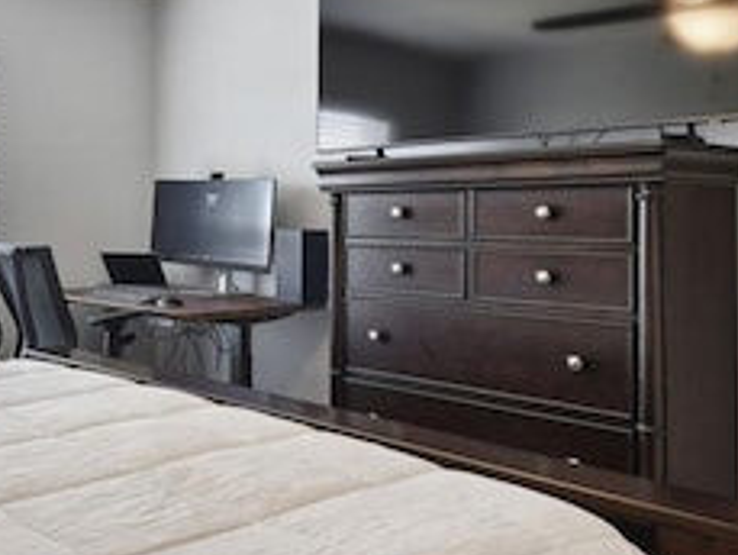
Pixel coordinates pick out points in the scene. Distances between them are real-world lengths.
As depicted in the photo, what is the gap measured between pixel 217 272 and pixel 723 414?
2279 mm

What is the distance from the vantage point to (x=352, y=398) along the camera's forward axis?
3.31 m

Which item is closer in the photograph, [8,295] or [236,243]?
[8,295]

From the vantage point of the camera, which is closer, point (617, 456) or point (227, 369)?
point (617, 456)

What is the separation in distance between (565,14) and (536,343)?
979mm

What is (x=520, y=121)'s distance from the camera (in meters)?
3.08

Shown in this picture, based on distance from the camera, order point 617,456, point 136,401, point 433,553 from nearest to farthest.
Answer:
point 433,553, point 136,401, point 617,456

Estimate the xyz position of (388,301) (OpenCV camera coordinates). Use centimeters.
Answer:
(4, 8, 320)

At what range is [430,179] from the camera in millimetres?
3044

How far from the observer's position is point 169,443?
1.56m

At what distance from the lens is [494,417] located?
2.95 metres

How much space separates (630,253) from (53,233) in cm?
280

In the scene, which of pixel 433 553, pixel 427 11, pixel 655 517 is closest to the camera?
pixel 433 553

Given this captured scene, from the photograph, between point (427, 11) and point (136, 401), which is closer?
point (136, 401)

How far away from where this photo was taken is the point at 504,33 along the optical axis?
3087 mm

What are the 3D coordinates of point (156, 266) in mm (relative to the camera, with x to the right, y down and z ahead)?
(-1047, -51, 4448)

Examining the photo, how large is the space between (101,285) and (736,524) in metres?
3.47

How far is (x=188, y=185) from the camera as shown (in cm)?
434

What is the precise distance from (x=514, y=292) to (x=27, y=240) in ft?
8.09

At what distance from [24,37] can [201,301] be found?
1.63m

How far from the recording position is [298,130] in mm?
4188

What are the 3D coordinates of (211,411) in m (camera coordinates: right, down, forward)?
(-0.32, 0.26, 1.82)

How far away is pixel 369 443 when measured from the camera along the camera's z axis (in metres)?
1.75
